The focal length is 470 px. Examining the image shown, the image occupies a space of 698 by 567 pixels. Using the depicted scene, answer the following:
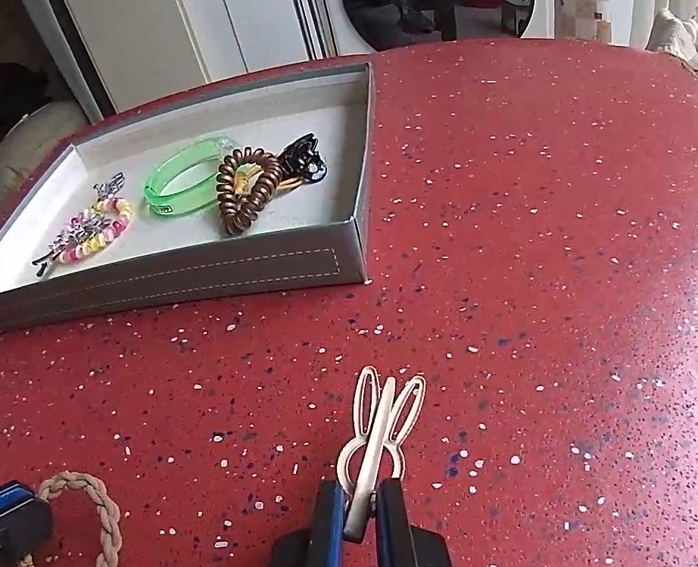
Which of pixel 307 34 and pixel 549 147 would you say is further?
pixel 307 34

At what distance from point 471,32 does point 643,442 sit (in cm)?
165.1

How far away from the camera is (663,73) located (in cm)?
36.1

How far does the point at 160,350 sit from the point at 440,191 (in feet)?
0.557

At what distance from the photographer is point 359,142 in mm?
302

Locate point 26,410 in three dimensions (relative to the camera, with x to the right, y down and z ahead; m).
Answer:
(-0.178, 0.060, 0.204)

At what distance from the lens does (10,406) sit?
0.690 feet

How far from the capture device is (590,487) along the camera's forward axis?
13.1 centimetres

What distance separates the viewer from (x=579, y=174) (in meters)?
0.251

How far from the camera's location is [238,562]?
0.444 ft

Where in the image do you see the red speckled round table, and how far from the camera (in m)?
[594,285], 0.191 m

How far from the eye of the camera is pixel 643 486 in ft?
0.414

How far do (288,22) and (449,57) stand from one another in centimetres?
91.8

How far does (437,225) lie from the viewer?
0.235m

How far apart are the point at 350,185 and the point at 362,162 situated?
43 mm

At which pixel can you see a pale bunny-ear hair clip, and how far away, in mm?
[383,426], 132 mm

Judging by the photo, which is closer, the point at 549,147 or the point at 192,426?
the point at 192,426

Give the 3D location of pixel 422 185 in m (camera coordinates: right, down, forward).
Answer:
(0.041, -0.057, 0.262)

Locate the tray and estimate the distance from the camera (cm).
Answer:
(170, 282), 21.9 cm

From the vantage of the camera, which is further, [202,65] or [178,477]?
[202,65]

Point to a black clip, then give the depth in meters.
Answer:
(303, 157), 0.268 meters
